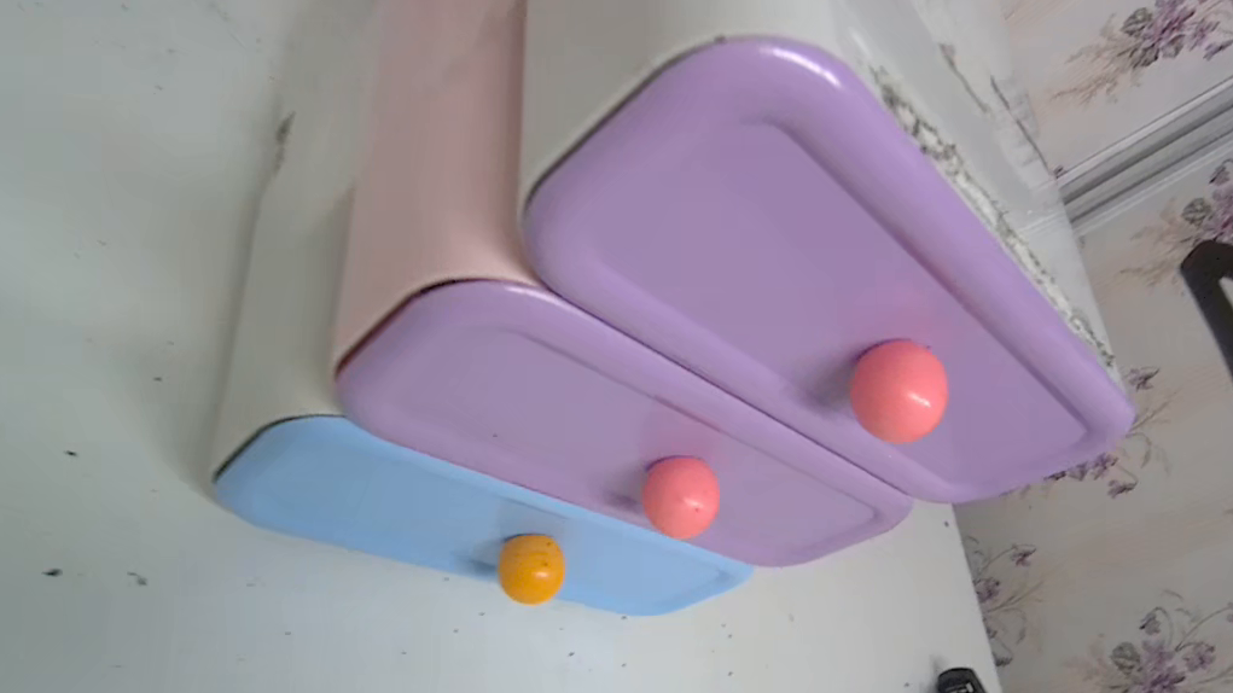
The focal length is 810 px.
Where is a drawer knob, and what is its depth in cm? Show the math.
Pixel: (901, 377)
Opposite edges: (899, 341), (899, 443)
Size in the image = 443 - 341 = 102 px
Actual size ~ 2.3 cm
Distance = focal length * actual size / size in the image = 810 * 2.3 / 102 = 18.3 cm
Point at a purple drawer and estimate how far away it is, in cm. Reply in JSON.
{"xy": [490, 377], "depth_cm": 19.7}
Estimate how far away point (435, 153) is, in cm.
19.1
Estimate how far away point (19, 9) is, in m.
0.265
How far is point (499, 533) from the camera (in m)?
0.281
